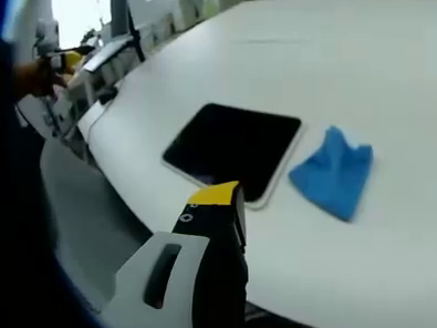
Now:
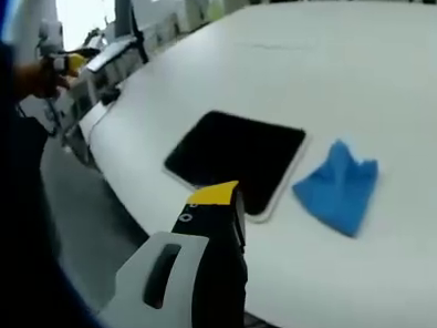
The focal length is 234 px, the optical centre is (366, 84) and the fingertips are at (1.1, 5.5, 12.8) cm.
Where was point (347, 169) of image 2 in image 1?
[342, 155]
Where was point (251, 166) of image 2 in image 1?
[248, 155]
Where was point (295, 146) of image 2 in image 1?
[291, 134]
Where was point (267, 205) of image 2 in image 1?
[264, 192]
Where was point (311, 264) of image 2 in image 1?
[308, 250]
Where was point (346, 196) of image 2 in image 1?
[342, 183]
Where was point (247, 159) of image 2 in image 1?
[244, 148]
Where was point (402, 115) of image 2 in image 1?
[396, 104]
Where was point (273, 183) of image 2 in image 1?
[270, 170]
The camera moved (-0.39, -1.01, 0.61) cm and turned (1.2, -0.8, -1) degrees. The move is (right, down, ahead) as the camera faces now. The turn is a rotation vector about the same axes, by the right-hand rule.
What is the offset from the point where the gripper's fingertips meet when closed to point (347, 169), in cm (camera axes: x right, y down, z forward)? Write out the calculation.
Same point in image 1: (342, 155)
Lens distortion: small
Corrected for the turn = (342, 155) rotated by (-1.2, 0.8, 1) degrees = (344, 160)
Shift in y = 160 - 169 = -9 px, too small to triangulate
Estimated depth: about 26.7 cm
Right of the camera: about -2.3 cm
Down from the camera: about 10.2 cm
From the fingertips = (right, down, depth) - fingertips = (-2.3, 10.2, 26.7) - (1.1, 5.5, 12.8) = (-3.4, 4.7, 13.9) cm
Between the fingers? no
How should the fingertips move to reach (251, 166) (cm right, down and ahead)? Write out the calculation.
Same point in image 1: (248, 155)
Lens distortion: too large to triangulate
Estimated depth: about 27.9 cm
Right of the camera: about -15.8 cm
Down from the camera: about 11.3 cm
From the fingertips = (right, down, depth) - fingertips = (-15.8, 11.3, 27.9) - (1.1, 5.5, 12.8) = (-16.9, 5.8, 15.1) cm
Between the fingers? no
